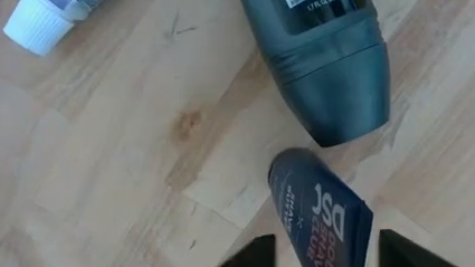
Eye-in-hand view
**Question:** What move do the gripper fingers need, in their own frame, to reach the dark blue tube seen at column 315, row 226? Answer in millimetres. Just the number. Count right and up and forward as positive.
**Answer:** -3, 3, 4

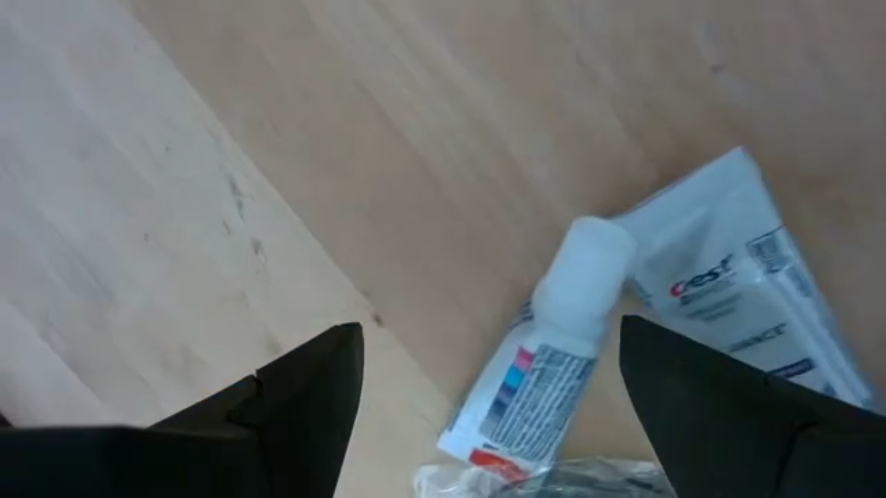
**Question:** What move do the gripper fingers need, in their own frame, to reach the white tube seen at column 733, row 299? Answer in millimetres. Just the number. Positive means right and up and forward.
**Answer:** 51, 14, -11

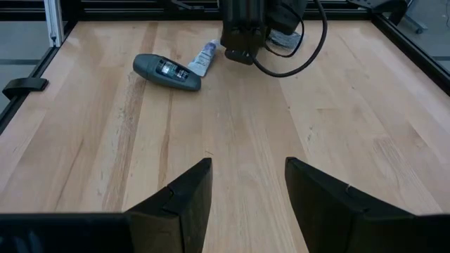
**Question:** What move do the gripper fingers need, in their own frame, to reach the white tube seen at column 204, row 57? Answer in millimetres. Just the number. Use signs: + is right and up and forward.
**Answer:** -52, 31, 351

